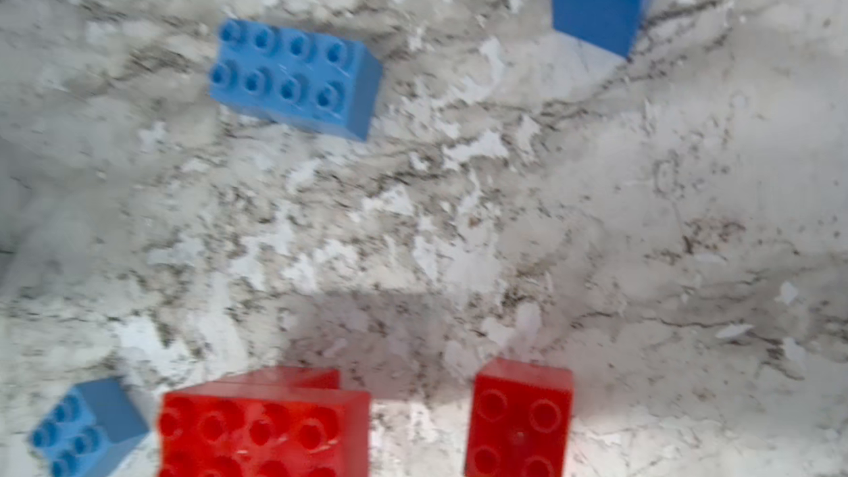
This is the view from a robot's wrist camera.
Prompt: Which of the red oblong brick seen at x=261, y=450 or the blue oblong brick seen at x=294, y=77 leaves more empty space between itself and the bottom of the image?
Response: the blue oblong brick

Prompt: If the red square brick seen at x=518, y=425 and the red oblong brick seen at x=261, y=450 got mixed up and traded places, where would the red square brick seen at x=518, y=425 sit relative to the red oblong brick seen at x=261, y=450 afterward, left or right?
Response: left

Prompt: If the blue oblong brick seen at x=294, y=77 is pushed straight away from the red square brick seen at x=518, y=425, which way does the blue oblong brick seen at x=294, y=77 slide in the image, left or right?
Response: left

Prompt: To tow the red oblong brick seen at x=261, y=450 toward the nearer side edge of the picture, do you pull it left?
Response: yes

Prompt: If y coordinates were measured upward from the bottom edge of the photo, which of the red square brick seen at x=518, y=425 or the blue oblong brick seen at x=294, y=77 would have the smaller y?
Response: the red square brick

Prompt: Does the blue oblong brick seen at x=294, y=77 appear somewhere other than right of the photo's centre?
Response: yes

